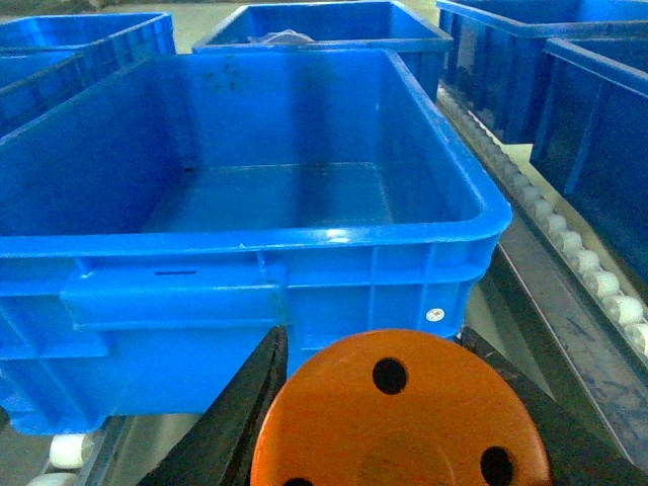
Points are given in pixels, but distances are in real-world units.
What is the Euclidean distance between point [516, 149] and point [562, 96]? Tell me briefly. -> Approximately 17.3cm.
Of point [562, 96] and point [454, 91], which has the smaller depth? Tell me briefly. -> Point [562, 96], it seems.
distance from camera to point [329, 101]? Tell me briefly. -> About 55.7cm.
Distance from camera: which is greater, point [68, 426] or point [516, 149]? Tell me briefly. -> Looks like point [516, 149].
From the camera, how far is point [195, 286]? Tell me briefly. -> Estimated at 18.7cm.
